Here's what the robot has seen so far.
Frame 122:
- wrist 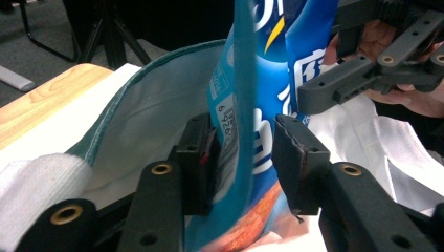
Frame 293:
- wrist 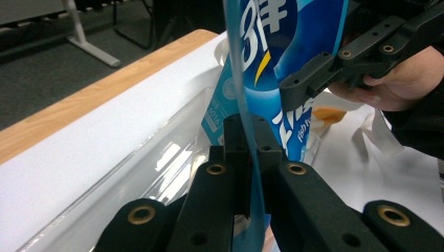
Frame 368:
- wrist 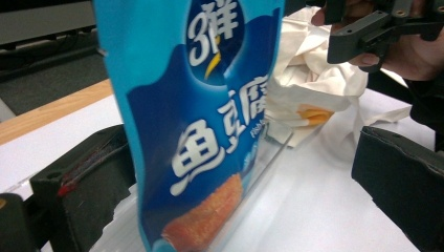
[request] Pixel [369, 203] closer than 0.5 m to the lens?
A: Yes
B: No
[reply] A: Yes
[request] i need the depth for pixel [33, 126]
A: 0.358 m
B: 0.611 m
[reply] A: 0.358 m
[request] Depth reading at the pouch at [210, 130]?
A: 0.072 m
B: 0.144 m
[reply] B: 0.144 m
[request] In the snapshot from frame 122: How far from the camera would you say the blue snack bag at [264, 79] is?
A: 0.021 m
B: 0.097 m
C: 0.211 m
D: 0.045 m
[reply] B: 0.097 m
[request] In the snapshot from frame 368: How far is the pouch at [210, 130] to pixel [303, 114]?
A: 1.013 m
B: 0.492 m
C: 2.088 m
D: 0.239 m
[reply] D: 0.239 m
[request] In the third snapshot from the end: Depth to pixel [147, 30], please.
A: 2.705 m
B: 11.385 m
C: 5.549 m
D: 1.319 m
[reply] D: 1.319 m
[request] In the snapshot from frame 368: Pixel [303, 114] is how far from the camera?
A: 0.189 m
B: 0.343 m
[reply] B: 0.343 m
